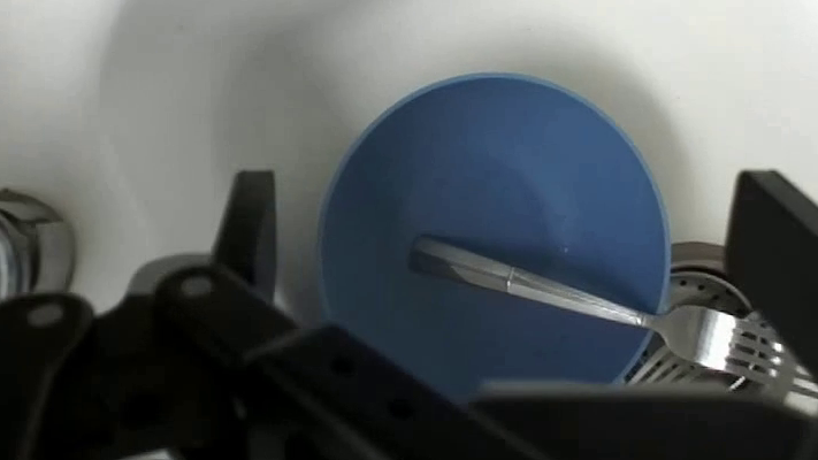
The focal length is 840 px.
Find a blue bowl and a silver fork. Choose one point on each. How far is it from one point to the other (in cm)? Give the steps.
Blue bowl: at (502, 168), depth ≈ 46.3 cm
Silver fork: at (570, 294), depth ≈ 43.8 cm
Gap in the image plane ≈ 7.1 cm
Depth gap = 46.3 − 43.8 = 2.5 cm
Total distance = √(gap in the image plane² + depth gap²) = √(7.1² + 2.5²) = 7.5 cm
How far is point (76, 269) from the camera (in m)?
0.275
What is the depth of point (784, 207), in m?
0.140
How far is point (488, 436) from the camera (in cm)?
7.8
